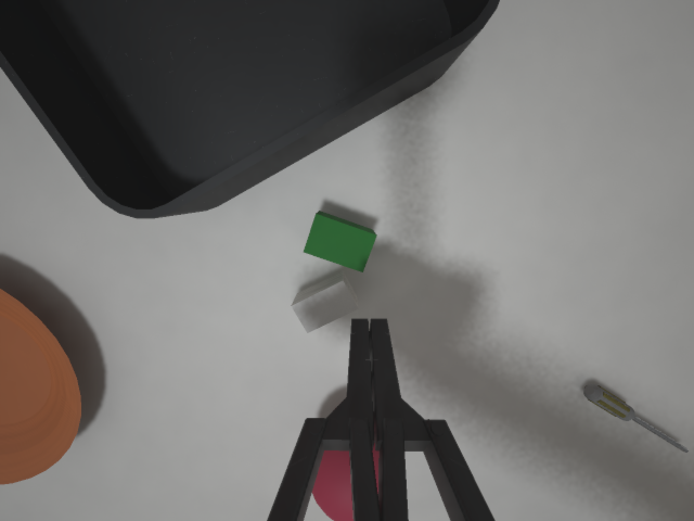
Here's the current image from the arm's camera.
the screwdriver at (621, 410) camera range: 22.5 cm
camera depth of the block at (339, 241): 17.7 cm
the spot at (349, 316) distance from lens: 21.8 cm
the spot at (60, 2) z-depth: 16.6 cm
real distance the screwdriver at (621, 410) to the block at (339, 241): 26.1 cm
depth at the spot at (592, 432): 24.6 cm
